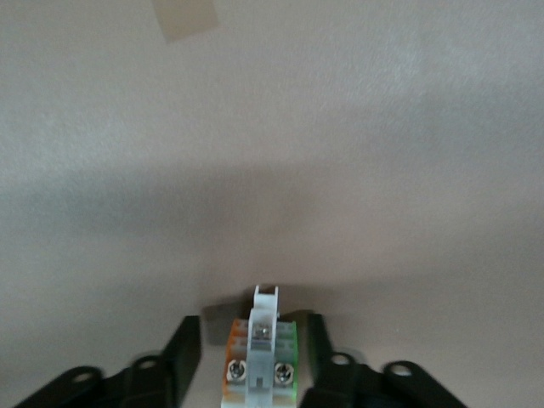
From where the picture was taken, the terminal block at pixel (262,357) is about 13cm away.
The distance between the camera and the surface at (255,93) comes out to 13cm.
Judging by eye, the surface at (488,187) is 14cm from the camera.
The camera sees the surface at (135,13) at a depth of 13cm.
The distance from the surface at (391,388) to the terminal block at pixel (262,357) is 5cm.
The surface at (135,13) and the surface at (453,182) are 15cm apart.
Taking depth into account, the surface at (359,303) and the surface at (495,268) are 6cm apart.
